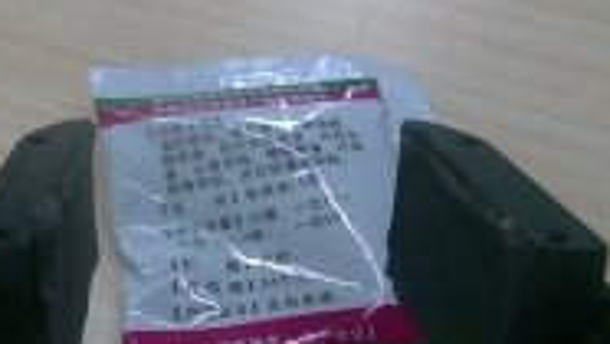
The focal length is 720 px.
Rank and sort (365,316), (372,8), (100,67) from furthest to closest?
(372,8), (100,67), (365,316)

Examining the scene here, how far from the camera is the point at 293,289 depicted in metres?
0.128

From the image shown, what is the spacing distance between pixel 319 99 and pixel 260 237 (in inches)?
1.29

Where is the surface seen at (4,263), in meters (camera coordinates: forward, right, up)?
(0.066, -0.029, -0.009)

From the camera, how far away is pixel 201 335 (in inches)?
4.77

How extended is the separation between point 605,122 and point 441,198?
9.7 cm

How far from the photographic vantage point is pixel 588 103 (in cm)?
17.3

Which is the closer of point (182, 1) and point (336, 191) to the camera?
point (336, 191)

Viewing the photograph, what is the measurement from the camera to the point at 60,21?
168mm

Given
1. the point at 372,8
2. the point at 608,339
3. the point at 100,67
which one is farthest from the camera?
the point at 372,8

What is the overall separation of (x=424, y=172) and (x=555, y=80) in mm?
96

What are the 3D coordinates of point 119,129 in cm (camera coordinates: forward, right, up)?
(13.8, -3.7, 0.8)

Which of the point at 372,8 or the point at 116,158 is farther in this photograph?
the point at 372,8

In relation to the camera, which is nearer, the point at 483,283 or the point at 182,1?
the point at 483,283

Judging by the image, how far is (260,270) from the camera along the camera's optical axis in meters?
0.130

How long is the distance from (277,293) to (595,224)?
0.223ft

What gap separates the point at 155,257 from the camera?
0.424ft

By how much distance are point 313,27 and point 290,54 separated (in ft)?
0.065

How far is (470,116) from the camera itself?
16.6 cm

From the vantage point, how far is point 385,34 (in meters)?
0.177

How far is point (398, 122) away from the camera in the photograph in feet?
0.498

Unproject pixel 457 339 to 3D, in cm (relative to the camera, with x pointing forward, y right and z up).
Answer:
(8.5, 1.6, -1.9)
